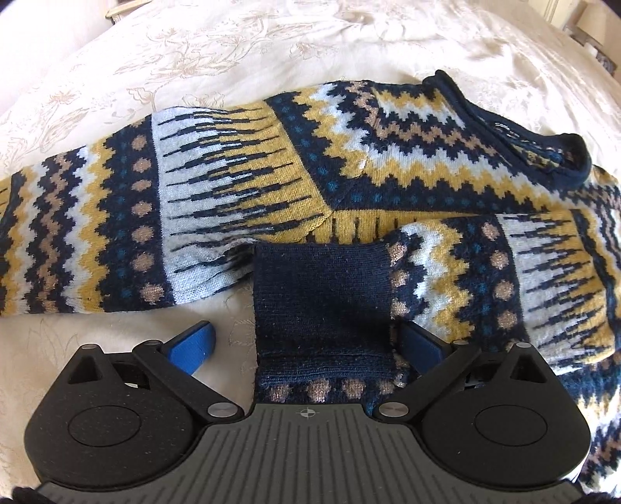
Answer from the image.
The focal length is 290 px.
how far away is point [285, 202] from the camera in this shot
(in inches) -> 5.9 inches
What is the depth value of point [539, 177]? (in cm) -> 17.3 centimeters
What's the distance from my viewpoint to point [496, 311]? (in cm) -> 12.8 centimeters
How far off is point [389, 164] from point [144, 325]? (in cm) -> 16.6 centimeters
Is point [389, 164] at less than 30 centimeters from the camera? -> yes
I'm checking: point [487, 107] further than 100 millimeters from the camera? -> yes
